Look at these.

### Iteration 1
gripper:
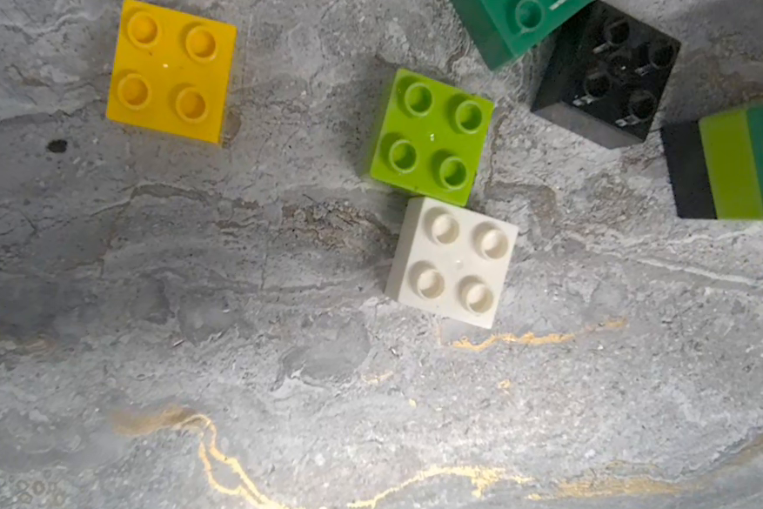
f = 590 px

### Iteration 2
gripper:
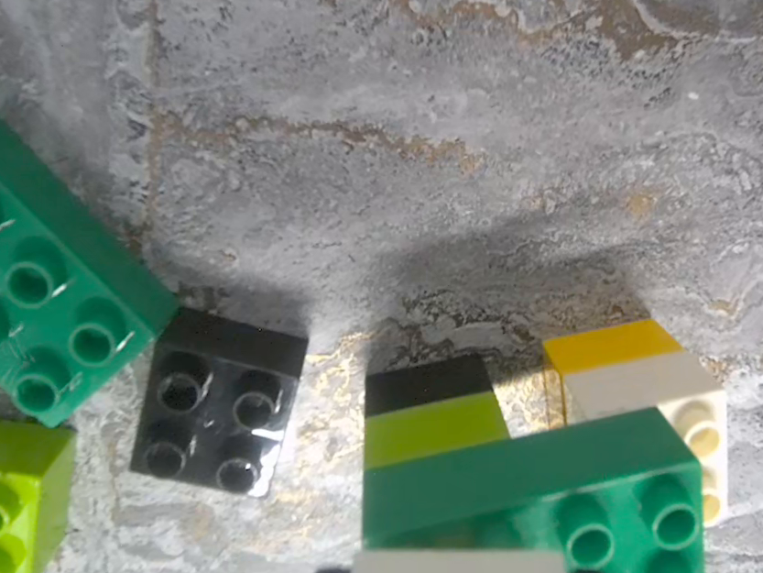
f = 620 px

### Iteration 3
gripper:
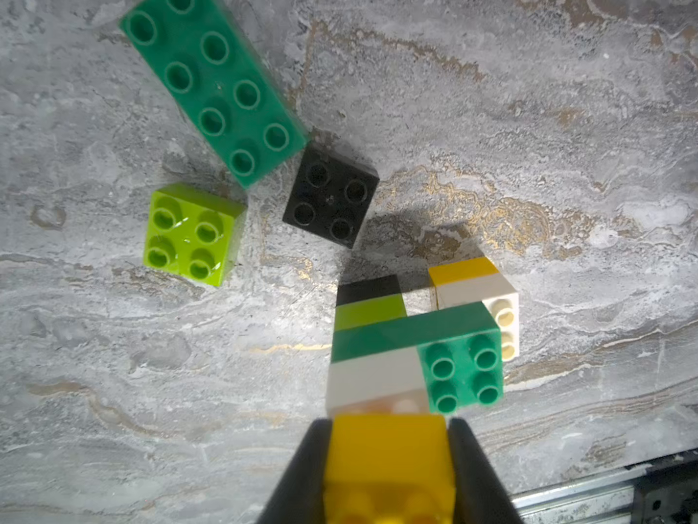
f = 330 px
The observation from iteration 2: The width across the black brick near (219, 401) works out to 3.1 centimetres.
